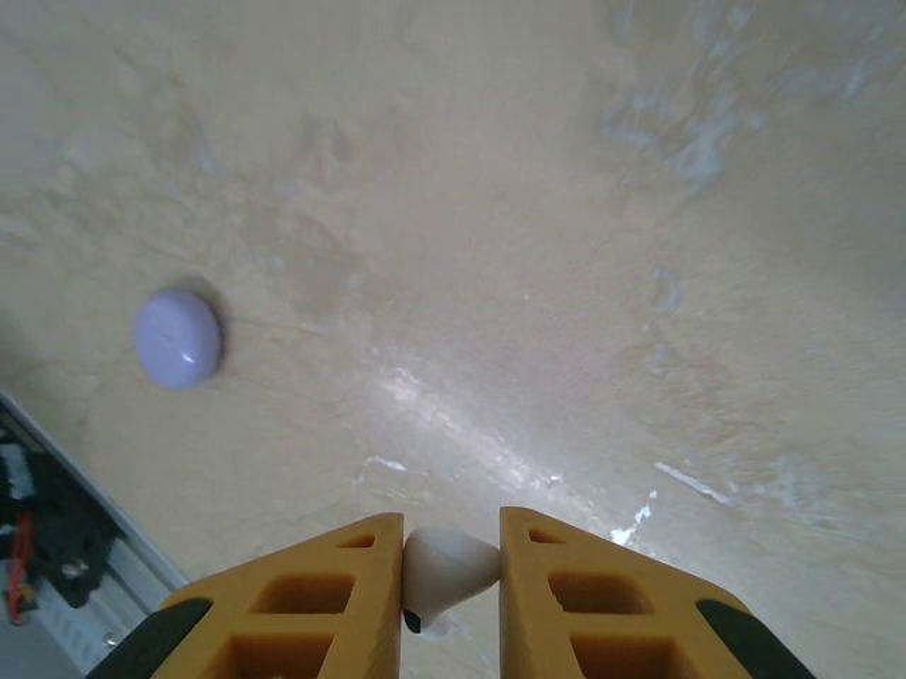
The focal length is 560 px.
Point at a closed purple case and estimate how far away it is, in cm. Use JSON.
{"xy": [177, 340], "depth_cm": 26.7}
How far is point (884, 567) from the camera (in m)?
0.167
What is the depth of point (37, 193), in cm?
33.6
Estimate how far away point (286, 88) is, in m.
0.246
